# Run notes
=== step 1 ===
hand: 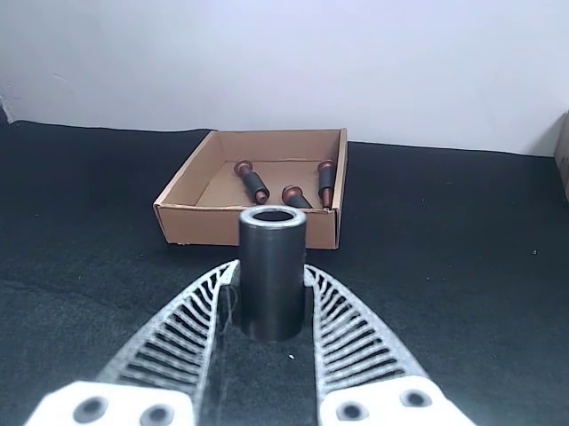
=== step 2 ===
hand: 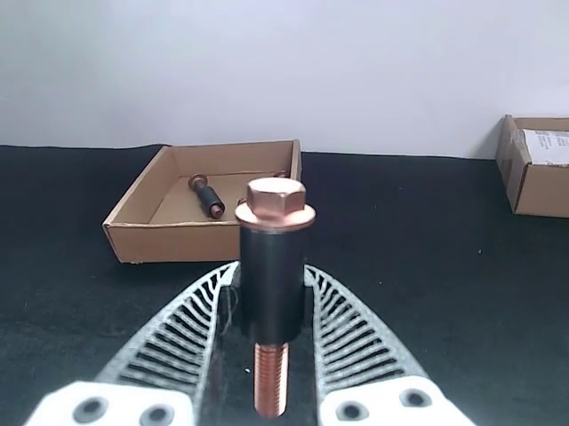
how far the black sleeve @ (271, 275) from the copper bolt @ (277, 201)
22 mm
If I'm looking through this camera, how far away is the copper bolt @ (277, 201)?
112 mm
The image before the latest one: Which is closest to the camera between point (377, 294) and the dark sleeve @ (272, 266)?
The dark sleeve @ (272, 266)
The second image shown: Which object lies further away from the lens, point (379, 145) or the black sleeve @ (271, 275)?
Point (379, 145)
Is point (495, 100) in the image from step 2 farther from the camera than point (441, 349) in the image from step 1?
Yes
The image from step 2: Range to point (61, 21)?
505 mm
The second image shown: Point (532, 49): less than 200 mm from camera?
No
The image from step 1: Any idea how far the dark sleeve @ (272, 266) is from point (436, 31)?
384 mm
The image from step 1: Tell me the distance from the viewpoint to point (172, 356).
93 mm
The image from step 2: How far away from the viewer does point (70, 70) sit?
540 mm
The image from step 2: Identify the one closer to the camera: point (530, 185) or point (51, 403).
Point (51, 403)
